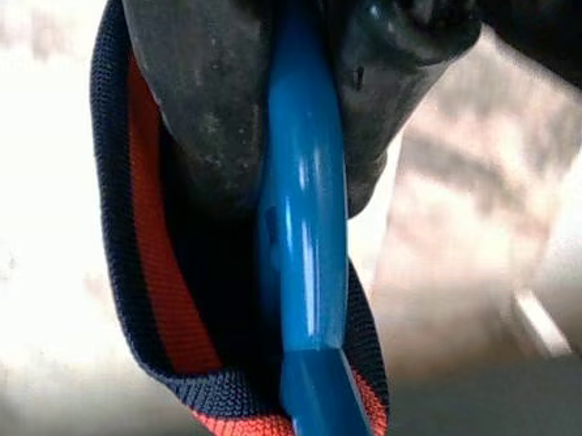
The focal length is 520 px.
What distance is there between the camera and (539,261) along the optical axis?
1049 millimetres

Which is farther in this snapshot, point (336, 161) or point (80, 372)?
point (80, 372)

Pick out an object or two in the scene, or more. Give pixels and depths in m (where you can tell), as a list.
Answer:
- orange-lined collar (152, 256): 0.076 m
- blue hanger (300, 243)

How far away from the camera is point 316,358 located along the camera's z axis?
6.9 cm

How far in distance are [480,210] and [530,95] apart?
8.56 inches

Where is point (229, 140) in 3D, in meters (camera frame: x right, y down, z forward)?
(-0.008, -0.010, 0.066)

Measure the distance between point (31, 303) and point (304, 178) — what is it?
107.6 centimetres

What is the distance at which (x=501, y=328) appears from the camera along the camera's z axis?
1.134 meters

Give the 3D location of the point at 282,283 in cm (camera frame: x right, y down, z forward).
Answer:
(-0.1, 0.9, 6.9)

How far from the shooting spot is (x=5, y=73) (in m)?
0.753

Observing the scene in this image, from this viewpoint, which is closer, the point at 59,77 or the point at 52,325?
the point at 59,77

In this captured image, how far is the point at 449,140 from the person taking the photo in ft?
2.937

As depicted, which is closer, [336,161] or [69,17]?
[336,161]

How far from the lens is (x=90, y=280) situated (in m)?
0.971

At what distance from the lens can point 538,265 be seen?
1.052 metres

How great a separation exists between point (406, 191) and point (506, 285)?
1.053 ft

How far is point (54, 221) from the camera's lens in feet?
2.944

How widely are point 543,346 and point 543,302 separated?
0.149 m
